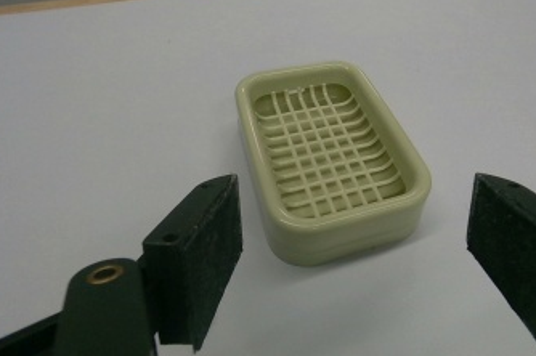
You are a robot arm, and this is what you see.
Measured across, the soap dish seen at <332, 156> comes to 8 cm.
